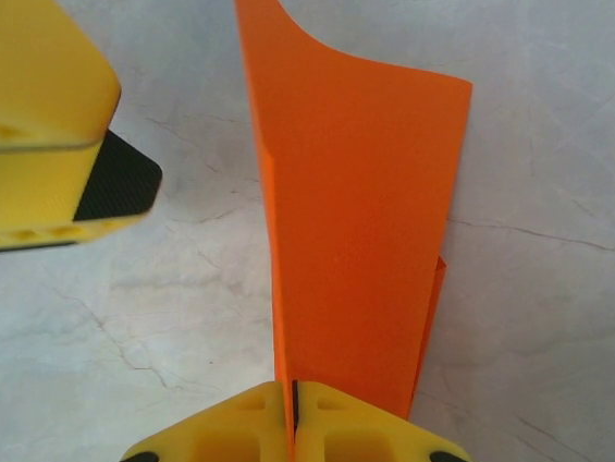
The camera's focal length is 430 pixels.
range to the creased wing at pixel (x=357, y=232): 5.4 inches.
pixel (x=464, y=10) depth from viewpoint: 6.0 inches.
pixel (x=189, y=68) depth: 8.6 inches.
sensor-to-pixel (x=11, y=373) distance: 8.4 inches.
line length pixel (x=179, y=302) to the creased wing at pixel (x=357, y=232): 3.3 inches.
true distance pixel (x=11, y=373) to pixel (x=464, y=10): 10.5 inches.
